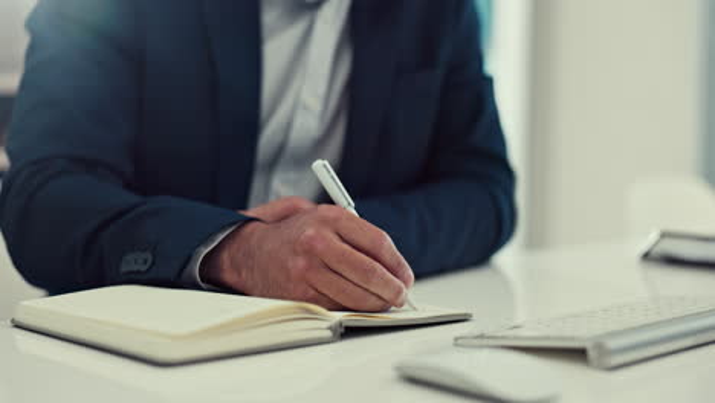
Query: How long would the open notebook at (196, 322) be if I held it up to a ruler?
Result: approximately 10 inches
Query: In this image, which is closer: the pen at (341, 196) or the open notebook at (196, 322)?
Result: the open notebook
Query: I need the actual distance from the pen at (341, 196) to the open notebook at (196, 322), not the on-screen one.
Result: approximately 7 inches
